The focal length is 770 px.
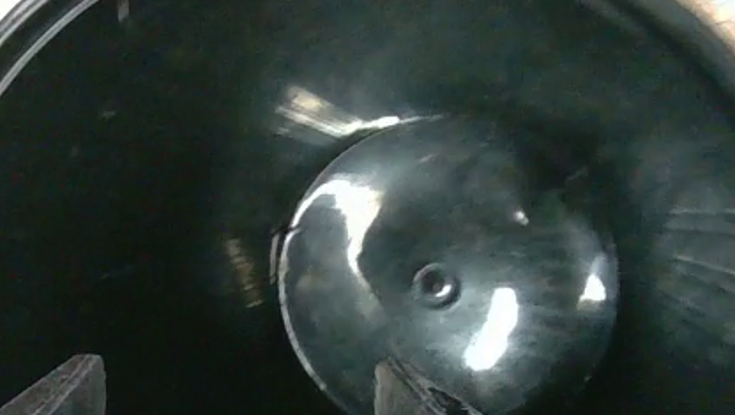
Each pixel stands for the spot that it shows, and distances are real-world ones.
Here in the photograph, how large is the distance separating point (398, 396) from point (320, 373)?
0.330 m

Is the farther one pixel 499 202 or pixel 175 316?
pixel 499 202

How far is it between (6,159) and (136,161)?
6.6cm

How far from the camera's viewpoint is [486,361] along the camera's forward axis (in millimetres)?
429

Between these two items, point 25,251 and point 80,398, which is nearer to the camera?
point 80,398

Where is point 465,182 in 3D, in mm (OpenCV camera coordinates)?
(50, -12, 427)

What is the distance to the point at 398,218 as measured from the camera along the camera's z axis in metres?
0.436

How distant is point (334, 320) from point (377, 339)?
0.089ft

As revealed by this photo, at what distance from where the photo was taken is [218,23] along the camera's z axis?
8.94 inches

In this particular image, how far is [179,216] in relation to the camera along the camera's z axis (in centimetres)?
33.0

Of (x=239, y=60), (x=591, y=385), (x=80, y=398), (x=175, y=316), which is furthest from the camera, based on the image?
(x=591, y=385)

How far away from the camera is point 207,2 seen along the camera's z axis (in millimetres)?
210

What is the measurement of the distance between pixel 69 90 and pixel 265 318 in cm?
23.9

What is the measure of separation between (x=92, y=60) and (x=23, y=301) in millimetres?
89

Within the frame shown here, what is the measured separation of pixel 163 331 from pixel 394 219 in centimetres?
15.7

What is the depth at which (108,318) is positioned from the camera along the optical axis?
0.961ft

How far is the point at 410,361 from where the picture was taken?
438 millimetres

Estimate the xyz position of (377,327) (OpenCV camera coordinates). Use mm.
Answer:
(4, 69, 442)

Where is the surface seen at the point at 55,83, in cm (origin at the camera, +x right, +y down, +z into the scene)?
(-8.7, -3.5, 20.5)

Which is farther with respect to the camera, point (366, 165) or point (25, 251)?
point (366, 165)

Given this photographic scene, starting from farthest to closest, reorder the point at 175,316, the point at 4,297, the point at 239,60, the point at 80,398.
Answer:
the point at 175,316 > the point at 239,60 > the point at 4,297 > the point at 80,398

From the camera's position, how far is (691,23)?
150 mm

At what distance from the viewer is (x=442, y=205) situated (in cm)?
43.0
